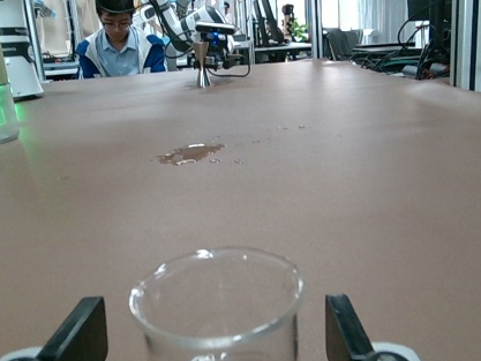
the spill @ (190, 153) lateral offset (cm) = left 5.0
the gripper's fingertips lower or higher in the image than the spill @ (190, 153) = lower
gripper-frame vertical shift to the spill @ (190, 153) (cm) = up 0.6
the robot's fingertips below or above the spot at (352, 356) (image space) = above
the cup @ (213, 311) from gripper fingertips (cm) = 1.3
